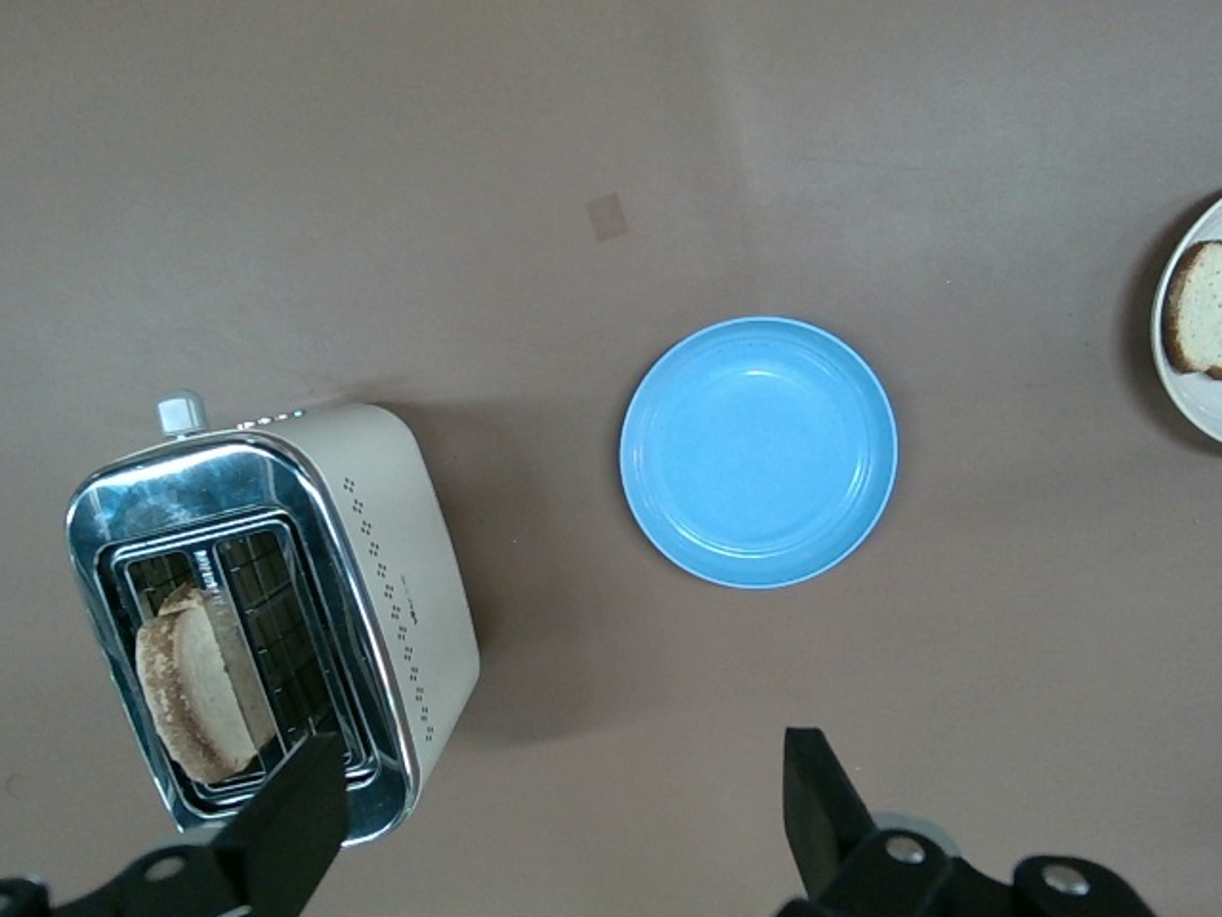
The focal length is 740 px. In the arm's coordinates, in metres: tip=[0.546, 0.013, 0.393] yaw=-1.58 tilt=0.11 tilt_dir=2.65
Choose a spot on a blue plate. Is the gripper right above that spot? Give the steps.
Blue plate: pixel (760, 444)
Where the gripper would land: (630, 452)
Gap right in the picture ≈ 0.096 m
Gap up in the picture ≈ 0.003 m
Picture right, in the arm's axes = (cos(yaw), sin(yaw)) = (cos(-1.58), sin(-1.58)) = (-0.009, -1.000)
Picture up, in the arm's axes = (-sin(yaw), cos(yaw)) = (1.000, -0.009)
Move = gap right × picture right + gap up × picture up = 0.096 × (-0.009, -1.000) + 0.003 × (1.000, -0.009) = (0.002, -0.096) m
New position = tip + move = (0.546, 0.013) + (0.002, -0.096) = (0.548, -0.083) m
Distance to move = √(0.002² + (-0.096)²) = 0.096 m
Lined up (within 0.02 m)? 0.096 ≥ 0.02, so no
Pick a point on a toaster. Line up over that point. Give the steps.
Toaster: pixel (302, 514)
Where the gripper would land: (630, 452)
Gap right in the picture ≈ -0.167 m
Gap up in the picture ≈ -0.004 m
Picture right, in the arm's axes = (cos(yaw), sin(yaw)) = (cos(-1.58), sin(-1.58)) = (-0.009, -1.000)
Picture up, in the arm's axes = (-sin(yaw), cos(yaw)) = (1.000, -0.009)
Move = gap right × picture right + gap up × picture up = -0.167 × (-0.009, -1.000) + (-0.004) × (1.000, -0.009) = (-0.002, 0.167) m
New position = tip + move = (0.546, 0.013) + (-0.002, 0.167) = (0.544, 0.180) m
Distance to move = √((-0.002)² + 0.167²) = 0.167 m
Already lined up (within 0.02 m)? 0.167 ≥ 0.02, so no
